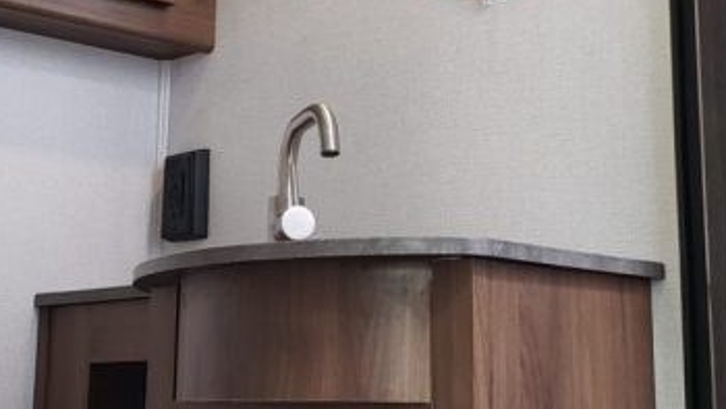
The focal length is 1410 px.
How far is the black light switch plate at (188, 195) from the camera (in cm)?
254.7
